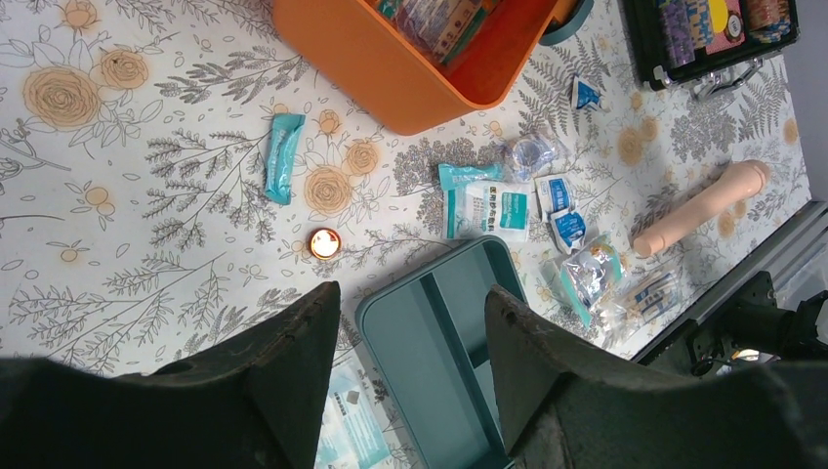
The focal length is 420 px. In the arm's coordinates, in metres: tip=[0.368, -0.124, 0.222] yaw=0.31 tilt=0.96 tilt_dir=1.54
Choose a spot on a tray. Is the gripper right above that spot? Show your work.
Tray: at (439, 342)
Going straight down, the gripper lands at: (302, 264)
Offset right in the image ≈ 0.126 m
Offset up in the image ≈ -0.076 m
Image right, in the arm's axes = (cos(yaw), sin(yaw)) = (cos(0.31), sin(0.31)) = (0.952, 0.305)
Image up, in the arm's axes = (-sin(yaw), cos(yaw)) = (-0.305, 0.952)
Move = offset right · image right + offset up · image up = 0.126 · (0.952, 0.305) + (-0.076) · (-0.305, 0.952) = (0.143, -0.034) m
Goal = tip + move = (0.368, -0.124) + (0.143, -0.034) = (0.511, -0.158) m
Length of the move = √(0.143² + (-0.034)²) = 0.147 m
Lined up (within 0.02 m)? 0.147 ≥ 0.02, so no
